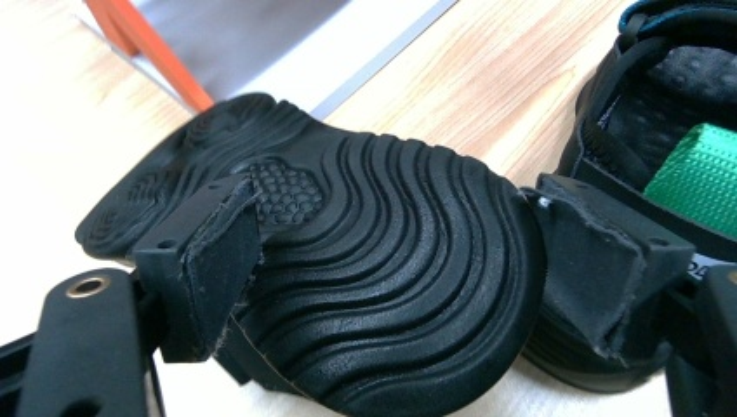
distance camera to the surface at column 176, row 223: 3.1 in
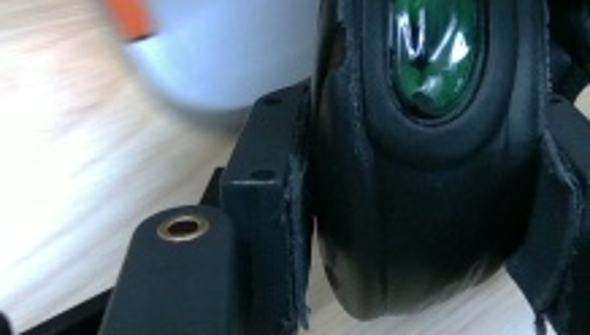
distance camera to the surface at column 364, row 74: 3.1 in
